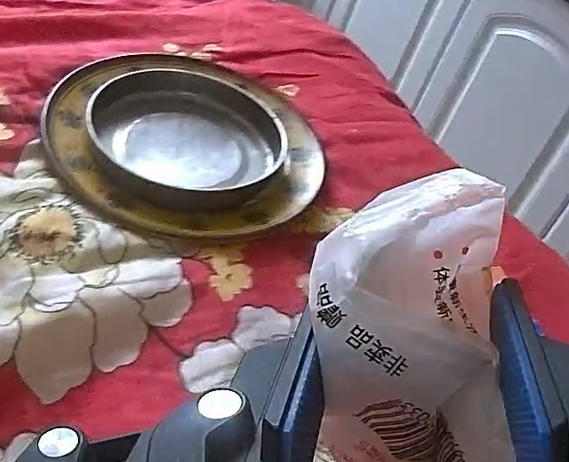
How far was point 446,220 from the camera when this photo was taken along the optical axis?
102mm

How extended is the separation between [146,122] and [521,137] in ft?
2.399

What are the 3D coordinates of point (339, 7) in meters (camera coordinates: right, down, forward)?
(0.121, -0.542, 1.248)

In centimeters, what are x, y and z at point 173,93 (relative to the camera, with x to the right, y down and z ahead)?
(-8.6, -9.9, 39.4)

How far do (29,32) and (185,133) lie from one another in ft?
0.561

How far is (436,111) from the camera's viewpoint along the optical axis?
1.043 meters

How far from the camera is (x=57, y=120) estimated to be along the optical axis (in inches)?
12.76

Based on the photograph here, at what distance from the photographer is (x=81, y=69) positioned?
0.365 meters

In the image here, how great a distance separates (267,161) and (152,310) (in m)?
0.146

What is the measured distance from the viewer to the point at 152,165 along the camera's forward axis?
0.334m

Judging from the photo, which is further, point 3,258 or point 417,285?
point 3,258

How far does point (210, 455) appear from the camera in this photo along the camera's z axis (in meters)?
0.075

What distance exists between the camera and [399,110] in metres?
0.493

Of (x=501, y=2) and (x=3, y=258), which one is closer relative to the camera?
(x=3, y=258)

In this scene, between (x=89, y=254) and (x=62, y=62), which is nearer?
(x=89, y=254)

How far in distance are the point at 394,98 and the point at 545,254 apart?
8.69 inches

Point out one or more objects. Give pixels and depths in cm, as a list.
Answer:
- metal plate [183, 142]: 36.1 cm
- white plastic bag [409, 319]: 9.5 cm

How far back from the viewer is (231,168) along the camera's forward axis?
35.4 cm
